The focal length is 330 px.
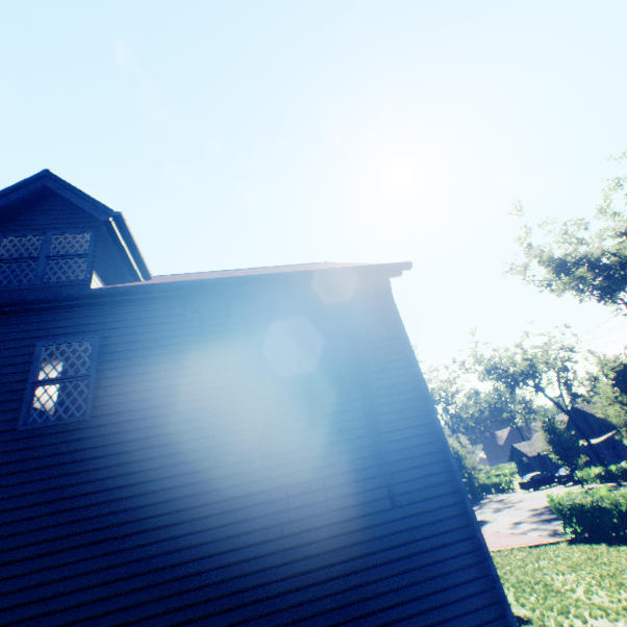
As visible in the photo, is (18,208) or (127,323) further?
(18,208)

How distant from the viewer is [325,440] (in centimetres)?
595

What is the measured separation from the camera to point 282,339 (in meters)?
6.85

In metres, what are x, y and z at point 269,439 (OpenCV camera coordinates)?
(-0.77, 2.20, 5.84)

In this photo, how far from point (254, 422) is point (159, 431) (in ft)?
5.17

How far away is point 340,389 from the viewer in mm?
6461

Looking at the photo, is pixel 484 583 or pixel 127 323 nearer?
pixel 484 583

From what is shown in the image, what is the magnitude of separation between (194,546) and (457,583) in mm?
4022

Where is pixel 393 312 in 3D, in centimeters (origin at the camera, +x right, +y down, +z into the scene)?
(179, 0, 744)

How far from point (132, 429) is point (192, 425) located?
3.12ft

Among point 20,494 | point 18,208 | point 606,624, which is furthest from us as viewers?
point 18,208

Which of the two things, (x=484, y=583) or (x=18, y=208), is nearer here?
(x=484, y=583)

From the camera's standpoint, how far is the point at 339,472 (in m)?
5.71

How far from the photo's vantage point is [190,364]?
20.8 ft

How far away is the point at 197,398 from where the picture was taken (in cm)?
604

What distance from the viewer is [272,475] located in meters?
5.56

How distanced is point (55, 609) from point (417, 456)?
18.4 ft

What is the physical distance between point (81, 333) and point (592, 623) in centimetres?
998

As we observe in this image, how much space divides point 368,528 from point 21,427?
5.79 meters

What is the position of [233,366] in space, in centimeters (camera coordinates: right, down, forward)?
(-152, 102, 643)

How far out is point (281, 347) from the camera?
6.76m

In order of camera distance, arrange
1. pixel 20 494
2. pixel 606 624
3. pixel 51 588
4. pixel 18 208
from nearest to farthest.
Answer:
pixel 51 588
pixel 20 494
pixel 606 624
pixel 18 208

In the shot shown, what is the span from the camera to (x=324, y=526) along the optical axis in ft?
17.3
